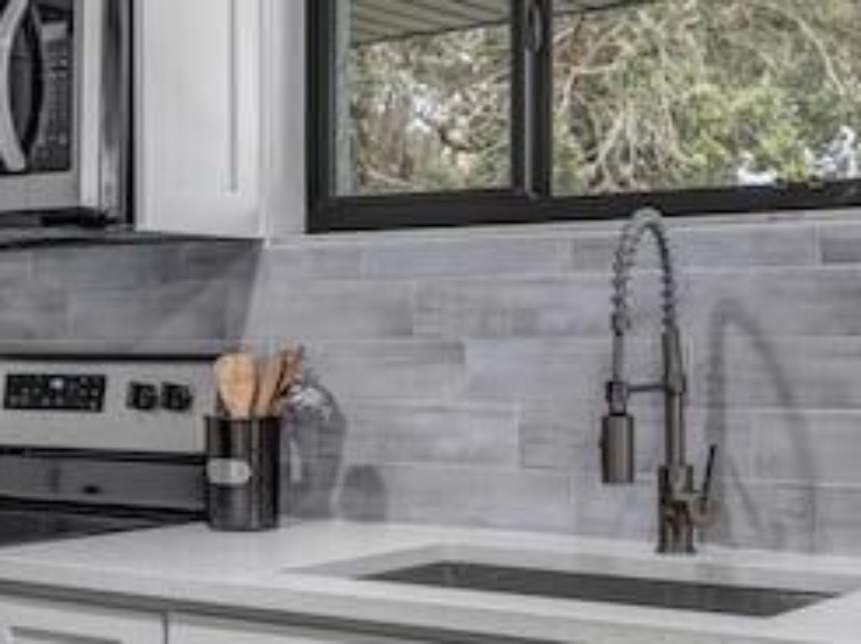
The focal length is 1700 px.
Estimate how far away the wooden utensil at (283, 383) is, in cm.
277.7
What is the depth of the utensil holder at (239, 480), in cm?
271.1
